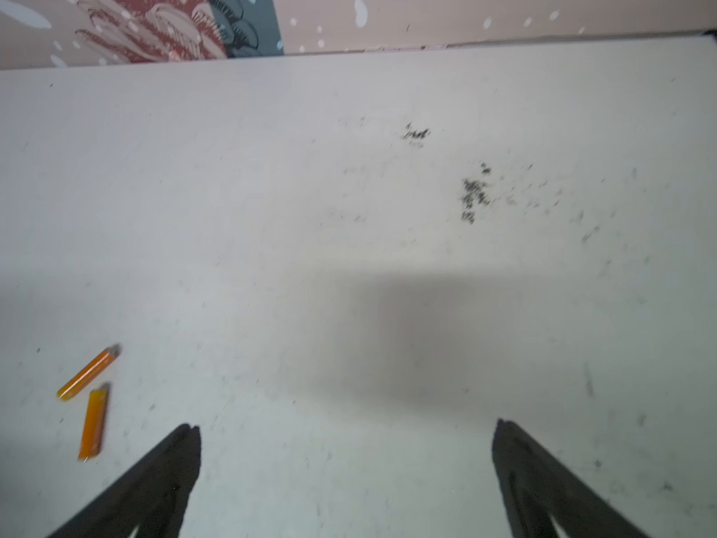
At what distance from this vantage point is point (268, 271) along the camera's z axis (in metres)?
0.27

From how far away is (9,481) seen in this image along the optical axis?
0.681 feet

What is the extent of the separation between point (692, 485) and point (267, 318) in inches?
11.50

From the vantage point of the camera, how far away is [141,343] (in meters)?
0.24

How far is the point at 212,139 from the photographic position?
340 millimetres

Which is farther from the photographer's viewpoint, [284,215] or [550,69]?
[550,69]

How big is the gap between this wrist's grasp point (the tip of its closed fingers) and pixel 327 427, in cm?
13.0

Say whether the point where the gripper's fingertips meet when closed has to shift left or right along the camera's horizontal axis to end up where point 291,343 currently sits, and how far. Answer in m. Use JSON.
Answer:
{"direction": "left", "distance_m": 0.048}

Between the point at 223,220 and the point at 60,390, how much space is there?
0.578ft

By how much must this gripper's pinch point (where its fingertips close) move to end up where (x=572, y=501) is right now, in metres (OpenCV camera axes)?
(0.050, -0.003, -0.028)

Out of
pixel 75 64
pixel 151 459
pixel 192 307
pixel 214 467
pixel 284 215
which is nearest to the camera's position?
pixel 151 459

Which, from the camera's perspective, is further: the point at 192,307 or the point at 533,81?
the point at 533,81

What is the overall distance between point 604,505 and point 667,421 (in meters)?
0.21

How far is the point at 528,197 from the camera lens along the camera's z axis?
0.28 meters

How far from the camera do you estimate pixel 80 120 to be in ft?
1.21

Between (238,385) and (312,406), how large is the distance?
2.31 inches

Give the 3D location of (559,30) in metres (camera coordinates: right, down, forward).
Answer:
(0.257, -0.287, 0.392)

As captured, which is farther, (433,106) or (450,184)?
(433,106)

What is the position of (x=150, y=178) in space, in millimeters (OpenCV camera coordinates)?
(-228, -93, 321)

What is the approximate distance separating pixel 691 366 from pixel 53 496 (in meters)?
0.45

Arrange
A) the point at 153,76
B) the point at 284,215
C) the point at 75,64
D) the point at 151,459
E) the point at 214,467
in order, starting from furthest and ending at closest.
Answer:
the point at 75,64 > the point at 153,76 > the point at 284,215 > the point at 214,467 > the point at 151,459

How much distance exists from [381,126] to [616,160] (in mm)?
228

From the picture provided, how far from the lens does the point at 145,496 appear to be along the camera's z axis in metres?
0.07

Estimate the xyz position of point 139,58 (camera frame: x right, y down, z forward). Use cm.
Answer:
(-33.7, -30.2, 44.5)

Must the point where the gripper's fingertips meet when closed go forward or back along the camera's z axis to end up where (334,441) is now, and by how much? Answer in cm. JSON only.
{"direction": "forward", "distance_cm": 11.3}

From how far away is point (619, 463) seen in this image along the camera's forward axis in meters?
0.20

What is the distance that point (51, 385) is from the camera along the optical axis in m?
0.23
